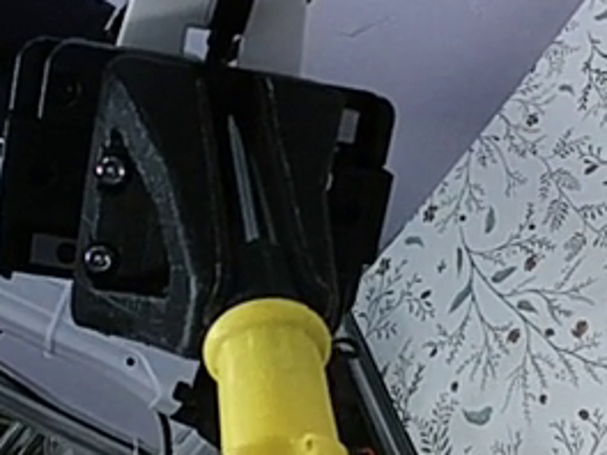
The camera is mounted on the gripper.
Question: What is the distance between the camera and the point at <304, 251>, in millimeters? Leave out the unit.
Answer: 132

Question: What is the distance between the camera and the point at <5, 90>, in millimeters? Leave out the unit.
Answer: 250

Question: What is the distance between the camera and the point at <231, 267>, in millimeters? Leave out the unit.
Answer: 126

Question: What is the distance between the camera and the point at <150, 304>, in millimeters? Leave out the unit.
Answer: 156

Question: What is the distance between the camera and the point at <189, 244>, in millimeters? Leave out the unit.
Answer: 129

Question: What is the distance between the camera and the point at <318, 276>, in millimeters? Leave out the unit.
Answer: 128

